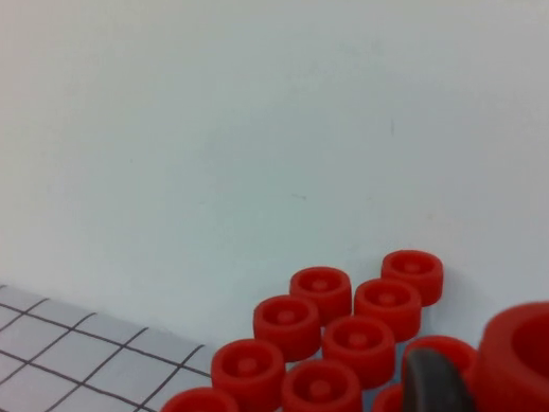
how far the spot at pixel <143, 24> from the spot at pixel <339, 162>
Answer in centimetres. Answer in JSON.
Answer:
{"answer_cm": 13.1}
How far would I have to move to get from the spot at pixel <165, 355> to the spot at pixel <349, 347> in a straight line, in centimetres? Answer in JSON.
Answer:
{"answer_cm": 21.2}
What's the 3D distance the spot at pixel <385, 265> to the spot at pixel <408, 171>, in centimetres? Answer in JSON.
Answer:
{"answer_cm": 4.6}
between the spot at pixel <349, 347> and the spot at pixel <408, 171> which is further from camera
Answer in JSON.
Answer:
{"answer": "spot at pixel <408, 171>"}
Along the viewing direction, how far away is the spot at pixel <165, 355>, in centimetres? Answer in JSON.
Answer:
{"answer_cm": 43.5}
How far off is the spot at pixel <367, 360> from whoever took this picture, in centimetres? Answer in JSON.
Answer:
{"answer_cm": 24.3}
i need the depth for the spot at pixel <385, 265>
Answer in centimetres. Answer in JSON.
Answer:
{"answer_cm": 30.4}
